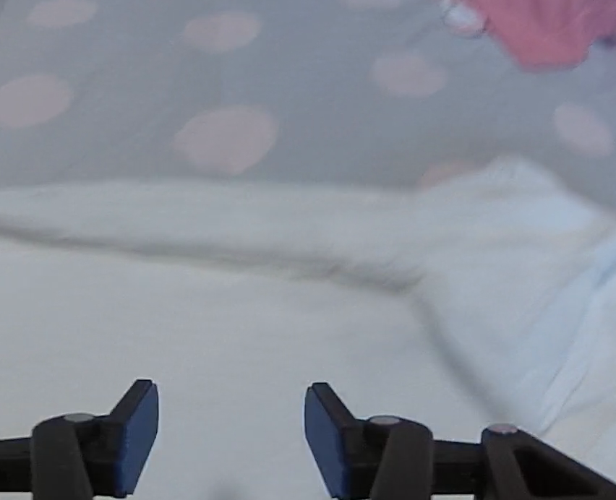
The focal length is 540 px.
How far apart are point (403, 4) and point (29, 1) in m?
0.433

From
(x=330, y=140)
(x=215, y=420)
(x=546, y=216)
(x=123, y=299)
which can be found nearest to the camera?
(x=215, y=420)

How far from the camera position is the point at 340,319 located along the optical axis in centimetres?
32.5

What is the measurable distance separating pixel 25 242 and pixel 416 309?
26.0 cm

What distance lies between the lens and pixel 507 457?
0.275 feet

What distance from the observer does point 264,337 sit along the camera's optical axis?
0.310 meters

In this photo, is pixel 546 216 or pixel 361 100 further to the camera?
pixel 361 100

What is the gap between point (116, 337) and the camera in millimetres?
297

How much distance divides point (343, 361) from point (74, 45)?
394 mm

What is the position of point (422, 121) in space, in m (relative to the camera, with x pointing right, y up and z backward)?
(0.100, 0.110, -0.450)

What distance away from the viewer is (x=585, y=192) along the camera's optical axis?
42.9 cm

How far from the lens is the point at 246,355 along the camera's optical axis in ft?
0.990

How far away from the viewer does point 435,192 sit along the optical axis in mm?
369

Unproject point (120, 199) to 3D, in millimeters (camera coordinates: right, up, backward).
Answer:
(-129, 36, -358)

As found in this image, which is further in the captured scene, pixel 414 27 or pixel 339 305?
pixel 414 27

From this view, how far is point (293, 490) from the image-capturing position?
25.9 centimetres

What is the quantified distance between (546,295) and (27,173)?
0.379 m

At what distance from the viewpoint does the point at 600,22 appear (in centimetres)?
56.9

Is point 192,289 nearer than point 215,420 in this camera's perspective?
No

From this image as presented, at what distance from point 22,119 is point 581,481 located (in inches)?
17.82

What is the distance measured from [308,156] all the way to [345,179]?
1.36 inches

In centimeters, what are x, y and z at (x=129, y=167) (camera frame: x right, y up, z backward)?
(-13.0, 6.1, -37.7)

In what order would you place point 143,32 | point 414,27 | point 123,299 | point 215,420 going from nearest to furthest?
point 215,420 → point 123,299 → point 143,32 → point 414,27
